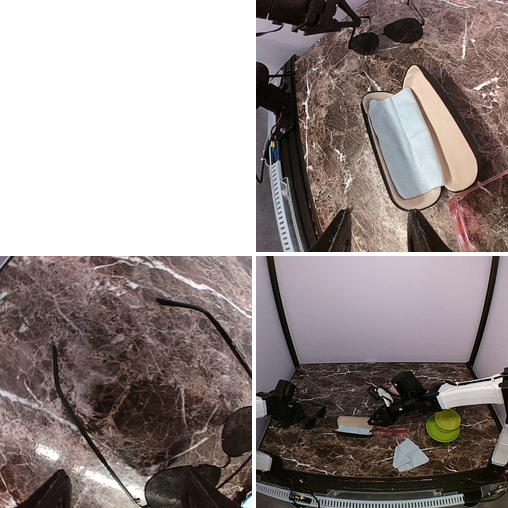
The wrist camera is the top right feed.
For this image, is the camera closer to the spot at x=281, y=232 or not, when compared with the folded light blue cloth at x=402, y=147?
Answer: no
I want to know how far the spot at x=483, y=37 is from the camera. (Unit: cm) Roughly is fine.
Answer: About 23 centimetres from the camera.
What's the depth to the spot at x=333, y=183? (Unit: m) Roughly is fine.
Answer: It's about 0.26 metres away.
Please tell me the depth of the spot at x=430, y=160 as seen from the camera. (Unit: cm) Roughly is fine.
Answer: That's 19 centimetres.
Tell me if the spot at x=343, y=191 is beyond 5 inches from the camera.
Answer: yes
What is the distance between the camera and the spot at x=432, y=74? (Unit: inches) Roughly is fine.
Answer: That's 10 inches.
